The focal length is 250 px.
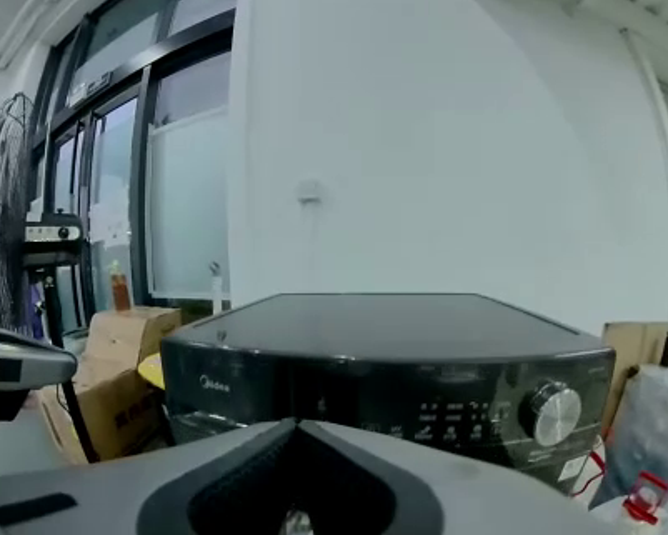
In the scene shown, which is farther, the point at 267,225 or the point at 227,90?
the point at 227,90

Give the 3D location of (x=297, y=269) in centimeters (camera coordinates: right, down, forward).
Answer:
(-15.0, 0.5, 103.7)

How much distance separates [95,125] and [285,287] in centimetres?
260.5

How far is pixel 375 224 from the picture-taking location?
38.91 inches

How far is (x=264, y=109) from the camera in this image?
1045mm

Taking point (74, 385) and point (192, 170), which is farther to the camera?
point (192, 170)

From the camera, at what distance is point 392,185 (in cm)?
97.5

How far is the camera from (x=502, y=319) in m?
0.387

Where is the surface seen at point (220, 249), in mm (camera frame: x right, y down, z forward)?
(-702, -127, 1482)

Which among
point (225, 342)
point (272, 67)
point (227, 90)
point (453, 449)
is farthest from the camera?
point (227, 90)

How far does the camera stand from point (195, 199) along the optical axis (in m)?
1.504

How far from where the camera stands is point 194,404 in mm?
271

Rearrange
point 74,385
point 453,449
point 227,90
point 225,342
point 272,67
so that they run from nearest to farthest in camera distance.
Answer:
1. point 453,449
2. point 225,342
3. point 74,385
4. point 272,67
5. point 227,90

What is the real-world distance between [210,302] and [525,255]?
5.555 ft

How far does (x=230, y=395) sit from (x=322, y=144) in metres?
1.006

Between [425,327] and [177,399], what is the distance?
1.213 ft

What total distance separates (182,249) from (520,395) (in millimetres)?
1816

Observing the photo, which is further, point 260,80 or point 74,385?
point 260,80

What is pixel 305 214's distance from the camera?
102.8cm

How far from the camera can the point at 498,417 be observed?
0.689 feet

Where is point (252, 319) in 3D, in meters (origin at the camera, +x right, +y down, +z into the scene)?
(-0.141, 0.089, 0.415)

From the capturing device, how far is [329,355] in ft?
0.810

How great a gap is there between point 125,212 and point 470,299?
7.372ft
